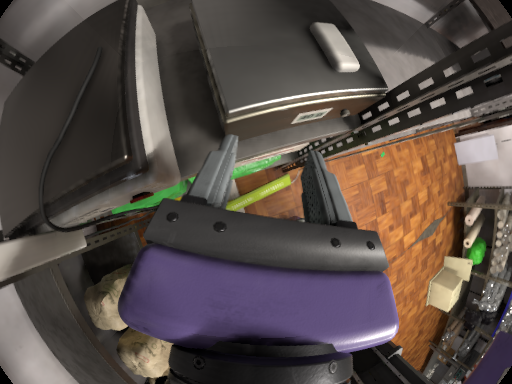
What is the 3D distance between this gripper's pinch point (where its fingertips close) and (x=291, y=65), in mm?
124

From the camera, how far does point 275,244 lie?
0.199ft

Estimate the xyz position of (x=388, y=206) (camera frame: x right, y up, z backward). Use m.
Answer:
(1.008, -0.110, -1.169)

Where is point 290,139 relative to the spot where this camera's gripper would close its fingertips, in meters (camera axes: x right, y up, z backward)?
(0.045, 0.059, -0.149)

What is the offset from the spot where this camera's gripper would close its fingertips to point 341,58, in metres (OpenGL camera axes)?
(0.089, 0.129, -0.015)

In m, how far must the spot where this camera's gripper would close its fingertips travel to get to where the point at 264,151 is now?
0.15

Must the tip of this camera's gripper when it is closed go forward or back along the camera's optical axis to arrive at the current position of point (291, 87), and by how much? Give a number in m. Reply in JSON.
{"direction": "forward", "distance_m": 0.029}

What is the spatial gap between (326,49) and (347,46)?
32 mm

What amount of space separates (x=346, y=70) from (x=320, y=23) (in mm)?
78

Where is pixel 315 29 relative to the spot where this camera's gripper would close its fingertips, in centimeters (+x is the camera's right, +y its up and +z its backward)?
(6.4, 18.1, -1.7)

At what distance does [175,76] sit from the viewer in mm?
277

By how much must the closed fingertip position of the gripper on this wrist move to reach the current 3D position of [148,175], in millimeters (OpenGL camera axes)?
(-122, -12, -18)

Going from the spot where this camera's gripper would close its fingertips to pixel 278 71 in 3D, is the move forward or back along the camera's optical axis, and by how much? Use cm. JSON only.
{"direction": "forward", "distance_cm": 2.7}

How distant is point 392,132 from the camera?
259 millimetres

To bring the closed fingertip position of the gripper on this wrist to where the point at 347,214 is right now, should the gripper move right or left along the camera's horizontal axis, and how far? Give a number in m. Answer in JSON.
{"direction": "right", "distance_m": 0.037}

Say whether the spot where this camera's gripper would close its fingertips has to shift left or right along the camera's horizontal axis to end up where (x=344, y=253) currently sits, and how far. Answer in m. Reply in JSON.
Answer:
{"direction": "right", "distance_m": 0.020}

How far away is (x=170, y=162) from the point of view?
8.88 inches

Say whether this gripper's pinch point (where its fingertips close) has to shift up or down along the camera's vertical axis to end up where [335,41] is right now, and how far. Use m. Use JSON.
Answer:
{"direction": "up", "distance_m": 0.160}

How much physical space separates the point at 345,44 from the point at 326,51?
0.03 m

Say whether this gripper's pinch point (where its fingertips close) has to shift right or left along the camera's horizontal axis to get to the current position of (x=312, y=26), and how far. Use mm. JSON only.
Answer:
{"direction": "right", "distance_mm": 62}
